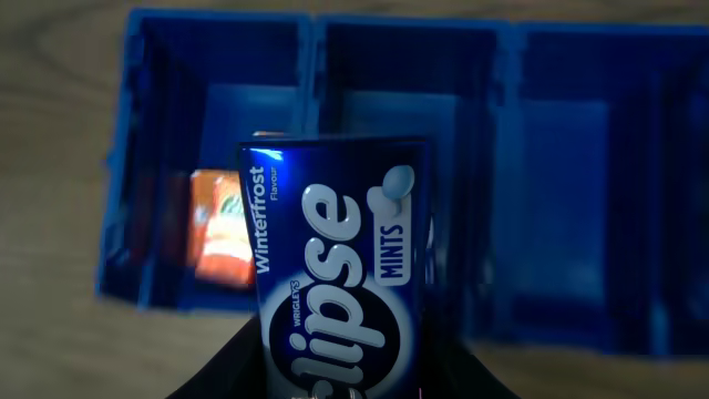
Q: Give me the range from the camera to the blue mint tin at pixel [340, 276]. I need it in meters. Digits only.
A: 0.065
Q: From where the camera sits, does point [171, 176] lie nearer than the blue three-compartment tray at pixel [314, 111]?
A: no
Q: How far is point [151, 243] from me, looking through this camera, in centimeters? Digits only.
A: 22.3
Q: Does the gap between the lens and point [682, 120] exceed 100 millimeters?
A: yes
